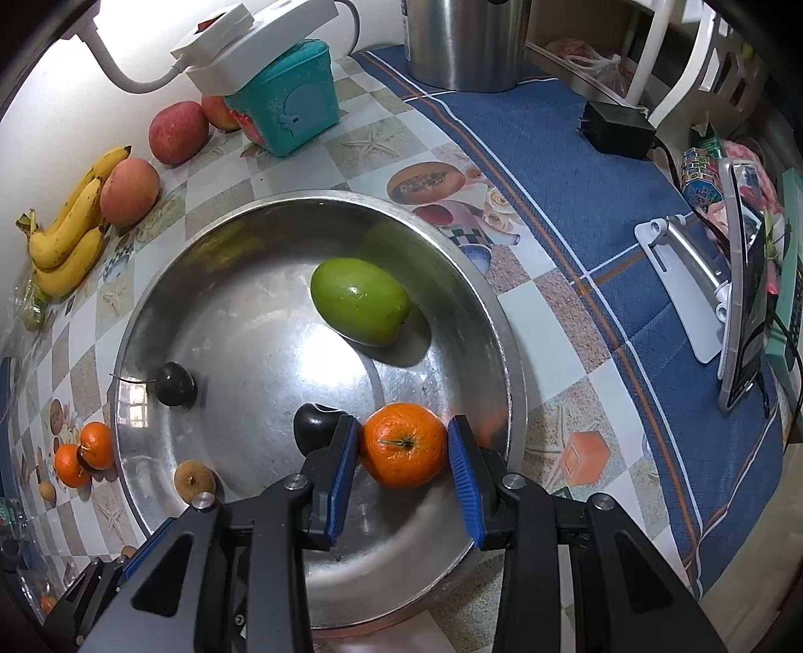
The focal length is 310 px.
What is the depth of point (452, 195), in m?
0.184
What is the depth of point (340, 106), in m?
0.229
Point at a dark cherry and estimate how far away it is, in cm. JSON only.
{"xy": [313, 422], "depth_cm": 13.1}
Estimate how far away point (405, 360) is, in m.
0.158
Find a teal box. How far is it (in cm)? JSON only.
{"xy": [288, 103], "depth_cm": 16.7}
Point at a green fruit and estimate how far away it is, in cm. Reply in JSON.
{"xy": [355, 296], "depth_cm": 13.5}
